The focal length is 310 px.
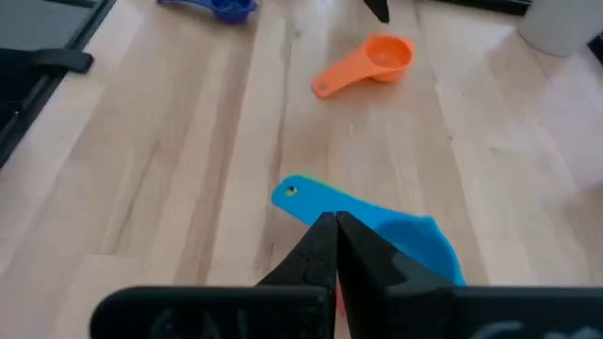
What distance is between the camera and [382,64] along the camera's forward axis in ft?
1.229

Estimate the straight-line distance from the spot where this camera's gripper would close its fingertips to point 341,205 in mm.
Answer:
97

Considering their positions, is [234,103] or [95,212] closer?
[95,212]

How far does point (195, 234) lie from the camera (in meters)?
0.247

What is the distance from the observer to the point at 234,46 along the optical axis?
0.373m

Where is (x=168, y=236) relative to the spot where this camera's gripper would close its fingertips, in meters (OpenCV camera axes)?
(-0.119, 0.032, 0.134)

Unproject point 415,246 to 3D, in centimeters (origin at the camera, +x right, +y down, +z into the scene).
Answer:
(7.7, 5.0, 21.0)

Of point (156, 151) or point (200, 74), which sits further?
point (200, 74)

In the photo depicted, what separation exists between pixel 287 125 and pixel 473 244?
0.210 meters

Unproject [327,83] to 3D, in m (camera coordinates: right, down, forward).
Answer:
(0.027, -0.102, 0.347)

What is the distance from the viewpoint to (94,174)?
0.857 ft

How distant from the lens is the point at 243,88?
0.339m

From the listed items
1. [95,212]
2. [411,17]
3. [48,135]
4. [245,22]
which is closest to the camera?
[95,212]

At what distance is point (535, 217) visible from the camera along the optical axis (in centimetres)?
30.3

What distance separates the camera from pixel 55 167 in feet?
0.853

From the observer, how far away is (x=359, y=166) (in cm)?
30.6

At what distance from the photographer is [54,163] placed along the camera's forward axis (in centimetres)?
26.1

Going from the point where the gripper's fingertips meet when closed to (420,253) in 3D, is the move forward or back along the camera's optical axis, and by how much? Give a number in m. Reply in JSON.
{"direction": "forward", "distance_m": 0.100}

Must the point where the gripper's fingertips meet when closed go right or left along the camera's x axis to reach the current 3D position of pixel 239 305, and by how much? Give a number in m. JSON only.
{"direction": "left", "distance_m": 0.018}

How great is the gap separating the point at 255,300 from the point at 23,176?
12.37 inches

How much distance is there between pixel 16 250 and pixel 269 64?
0.951ft

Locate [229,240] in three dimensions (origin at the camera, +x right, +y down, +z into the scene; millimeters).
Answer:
(-60, 55, 248)

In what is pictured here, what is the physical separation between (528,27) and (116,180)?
23.64 inches

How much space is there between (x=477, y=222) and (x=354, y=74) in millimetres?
199

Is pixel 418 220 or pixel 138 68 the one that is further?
pixel 138 68

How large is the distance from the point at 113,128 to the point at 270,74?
0.569 feet

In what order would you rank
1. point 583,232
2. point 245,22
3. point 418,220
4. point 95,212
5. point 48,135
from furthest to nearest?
point 245,22
point 583,232
point 48,135
point 95,212
point 418,220
